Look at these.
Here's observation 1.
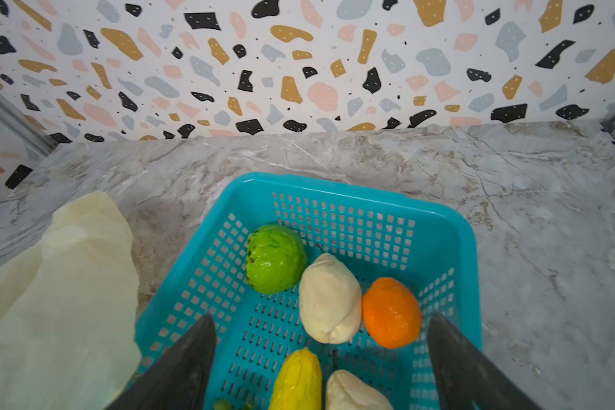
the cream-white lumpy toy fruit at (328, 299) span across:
6.3 cm
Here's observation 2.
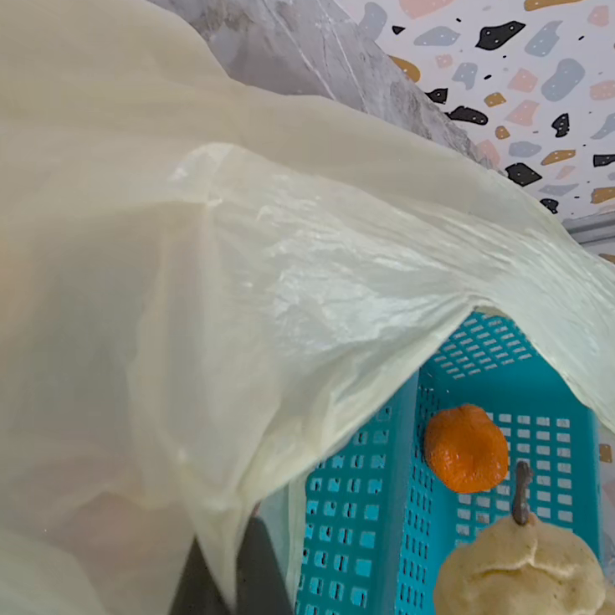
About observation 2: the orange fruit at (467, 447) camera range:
41.3 cm
